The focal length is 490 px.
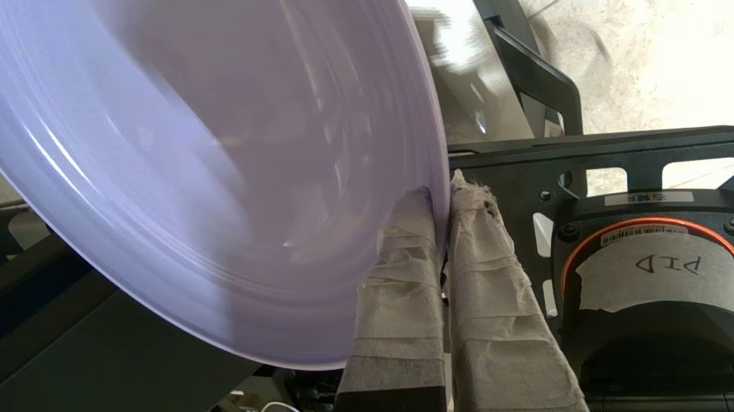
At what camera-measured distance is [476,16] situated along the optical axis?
429mm

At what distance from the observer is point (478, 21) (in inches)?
16.95

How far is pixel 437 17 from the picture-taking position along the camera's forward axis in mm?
433

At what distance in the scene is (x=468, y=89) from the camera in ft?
1.501

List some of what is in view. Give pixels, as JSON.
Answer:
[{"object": "plate", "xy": [166, 148]}]

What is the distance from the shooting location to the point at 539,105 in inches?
18.56
